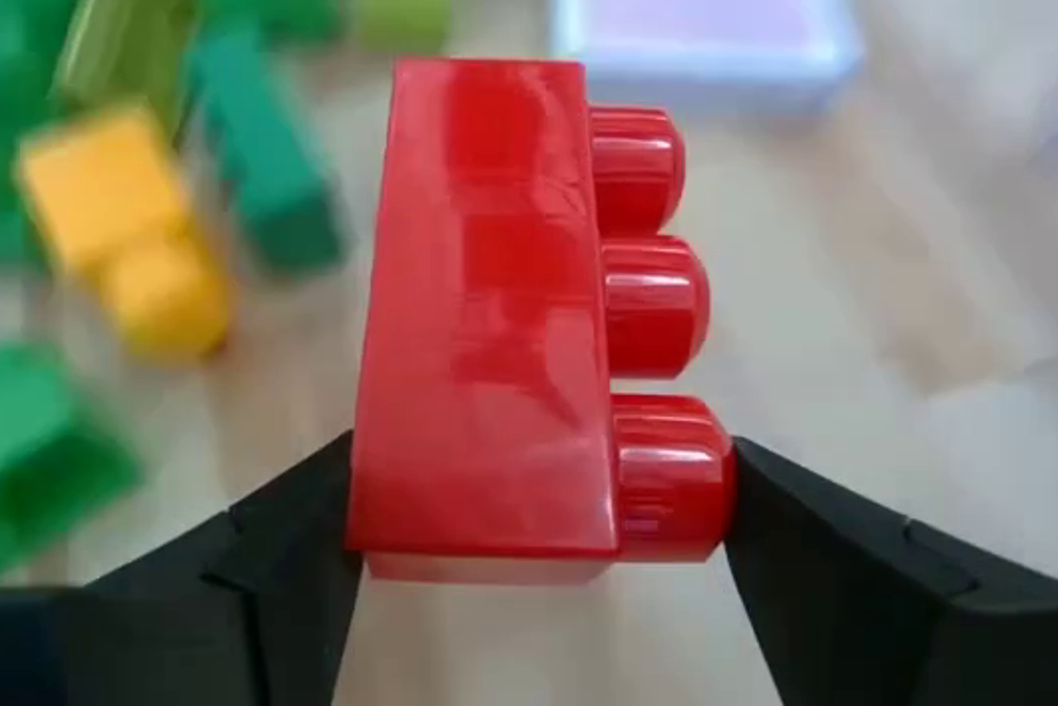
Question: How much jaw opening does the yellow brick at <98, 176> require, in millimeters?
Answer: approx. 34 mm

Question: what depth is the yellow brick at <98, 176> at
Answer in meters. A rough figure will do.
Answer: approx. 0.15 m

